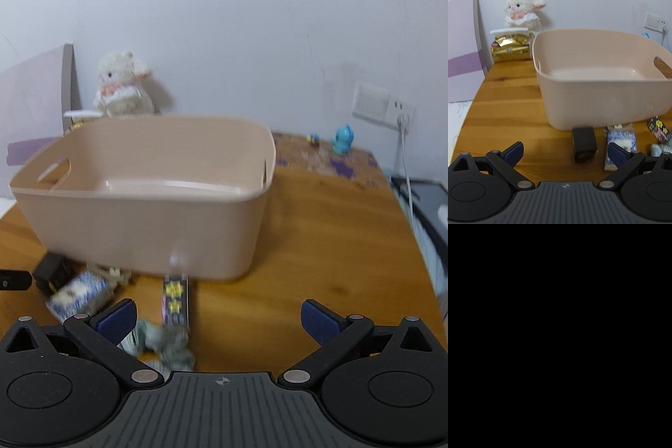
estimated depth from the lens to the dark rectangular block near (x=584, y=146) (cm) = 19
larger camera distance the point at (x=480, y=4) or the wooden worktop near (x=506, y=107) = point at (x=480, y=4)
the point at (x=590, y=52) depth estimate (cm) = 32
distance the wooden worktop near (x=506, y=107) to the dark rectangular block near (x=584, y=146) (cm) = 18
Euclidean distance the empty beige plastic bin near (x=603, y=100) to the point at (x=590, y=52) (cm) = 20
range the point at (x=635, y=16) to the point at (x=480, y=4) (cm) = 72
